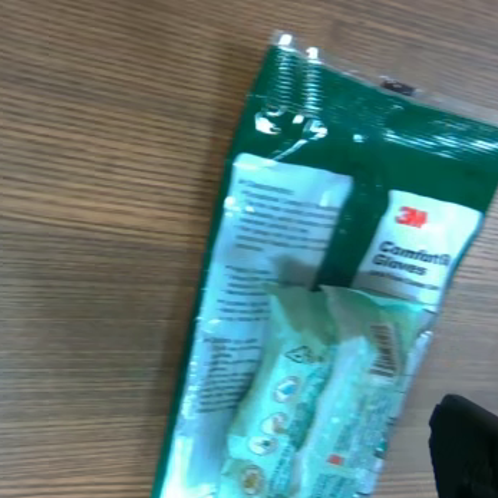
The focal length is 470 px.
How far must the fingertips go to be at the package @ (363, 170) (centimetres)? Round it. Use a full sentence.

From the end effector fingertips to the package @ (363, 170) it is 14 cm.

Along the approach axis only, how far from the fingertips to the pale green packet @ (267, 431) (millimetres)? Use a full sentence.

The forward distance from the fingertips along the approach axis to the pale green packet @ (267, 431) is 73 mm.

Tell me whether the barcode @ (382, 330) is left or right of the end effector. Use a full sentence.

In this image, the barcode @ (382, 330) sits on the gripper's right.

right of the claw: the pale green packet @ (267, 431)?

Yep

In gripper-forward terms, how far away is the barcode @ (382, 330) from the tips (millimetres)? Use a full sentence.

Moving straight along its axis, the tool tip reaches the level of the barcode @ (382, 330) after 94 mm.

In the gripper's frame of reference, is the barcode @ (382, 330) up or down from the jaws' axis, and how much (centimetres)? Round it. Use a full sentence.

The up/down offset of the barcode @ (382, 330) from the tool axis, in the tool frame, is 4 cm down.

